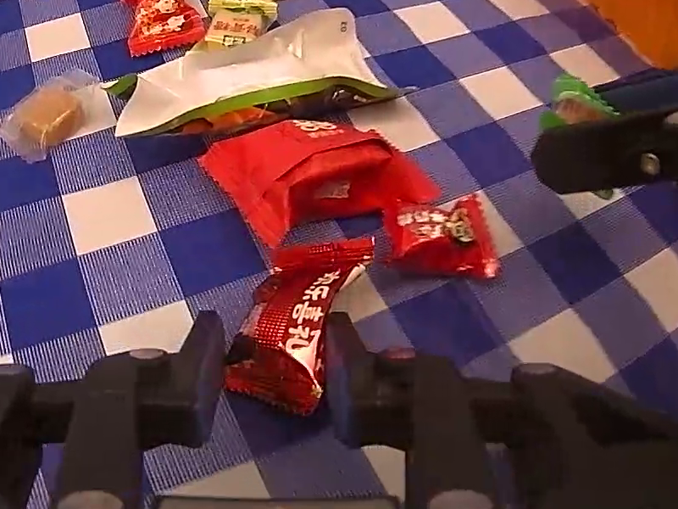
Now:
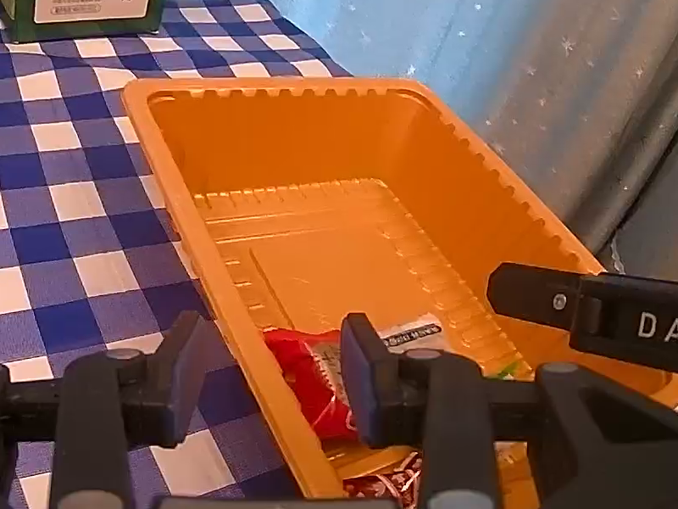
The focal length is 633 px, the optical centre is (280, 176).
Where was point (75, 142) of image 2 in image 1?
out of view
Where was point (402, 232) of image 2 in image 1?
out of view
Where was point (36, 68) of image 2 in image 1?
out of view
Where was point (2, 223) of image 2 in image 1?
out of view
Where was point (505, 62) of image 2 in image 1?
out of view
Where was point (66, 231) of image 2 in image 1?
out of view
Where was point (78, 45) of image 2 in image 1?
out of view
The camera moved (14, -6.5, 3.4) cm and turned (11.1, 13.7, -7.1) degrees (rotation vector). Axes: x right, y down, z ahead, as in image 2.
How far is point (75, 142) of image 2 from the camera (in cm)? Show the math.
Match in image 1: out of view, so can't triangulate
Estimated depth ≈ 37.2 cm
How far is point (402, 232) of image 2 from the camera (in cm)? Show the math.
Match in image 1: out of view, so can't triangulate
Estimated depth ≈ 39.6 cm
